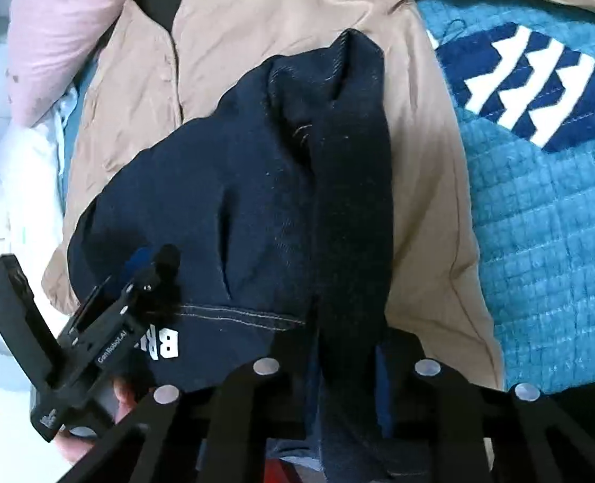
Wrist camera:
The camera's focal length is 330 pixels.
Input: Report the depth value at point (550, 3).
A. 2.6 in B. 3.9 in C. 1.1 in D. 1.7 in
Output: B
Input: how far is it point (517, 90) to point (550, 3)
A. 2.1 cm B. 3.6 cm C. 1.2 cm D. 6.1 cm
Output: D
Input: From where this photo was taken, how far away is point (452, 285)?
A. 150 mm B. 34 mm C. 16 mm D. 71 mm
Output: A
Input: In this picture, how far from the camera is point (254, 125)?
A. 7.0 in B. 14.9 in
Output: A
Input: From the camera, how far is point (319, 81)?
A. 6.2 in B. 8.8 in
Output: A
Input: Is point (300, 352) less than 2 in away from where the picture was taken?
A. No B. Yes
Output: A
